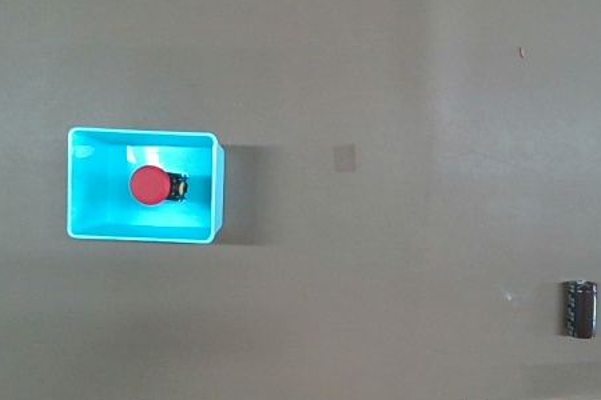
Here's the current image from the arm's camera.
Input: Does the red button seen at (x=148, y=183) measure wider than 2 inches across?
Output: No.
